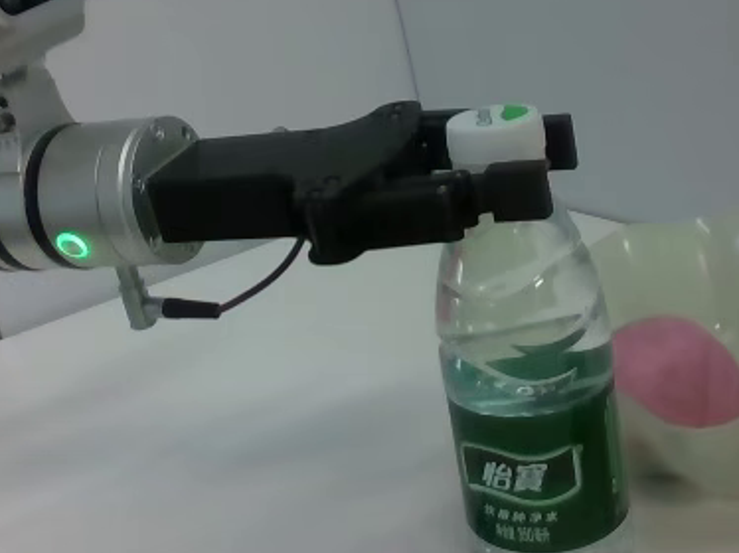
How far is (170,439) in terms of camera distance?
0.64 m

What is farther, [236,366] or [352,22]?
[352,22]

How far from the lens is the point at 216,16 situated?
88.7 centimetres

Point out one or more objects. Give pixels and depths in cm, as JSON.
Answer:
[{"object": "dark green label", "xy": [544, 476], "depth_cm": 40.3}, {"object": "bottle", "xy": [532, 419], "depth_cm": 39.9}]

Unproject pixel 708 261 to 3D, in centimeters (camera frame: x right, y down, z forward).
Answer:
(16.7, -0.8, 59.5)

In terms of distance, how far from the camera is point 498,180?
14.80 inches

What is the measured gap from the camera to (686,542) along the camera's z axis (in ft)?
1.49

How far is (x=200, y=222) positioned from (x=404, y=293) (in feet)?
1.17

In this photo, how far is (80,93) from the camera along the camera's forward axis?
85.1cm

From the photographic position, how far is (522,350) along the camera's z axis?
395 millimetres

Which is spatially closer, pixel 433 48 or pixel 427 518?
pixel 427 518

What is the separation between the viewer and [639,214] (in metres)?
0.78

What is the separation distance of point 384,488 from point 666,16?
33.0 cm

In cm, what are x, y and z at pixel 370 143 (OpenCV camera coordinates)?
(0.0, -4.6, 40.6)

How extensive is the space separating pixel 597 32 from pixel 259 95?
0.934ft

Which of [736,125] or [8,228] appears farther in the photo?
[736,125]

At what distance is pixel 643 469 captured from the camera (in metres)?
0.49

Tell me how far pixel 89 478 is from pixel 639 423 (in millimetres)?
295
